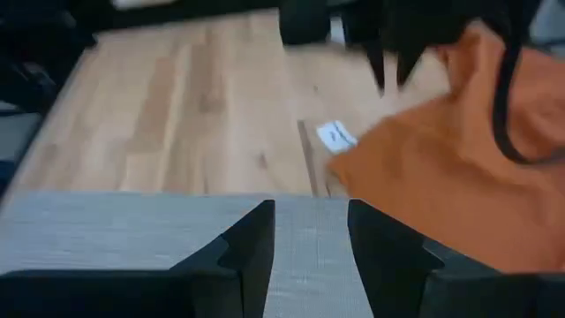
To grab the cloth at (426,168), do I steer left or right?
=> right
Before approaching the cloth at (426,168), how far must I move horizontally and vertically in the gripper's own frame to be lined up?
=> right: 147 mm, down: 62 mm
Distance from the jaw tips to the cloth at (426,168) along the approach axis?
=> 197 mm
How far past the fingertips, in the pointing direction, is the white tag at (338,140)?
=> 247 mm
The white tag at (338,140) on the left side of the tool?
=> no
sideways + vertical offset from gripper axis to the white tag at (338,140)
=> right: 57 mm, down: 45 mm
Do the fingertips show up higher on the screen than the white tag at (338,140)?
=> no
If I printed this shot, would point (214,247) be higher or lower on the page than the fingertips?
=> lower
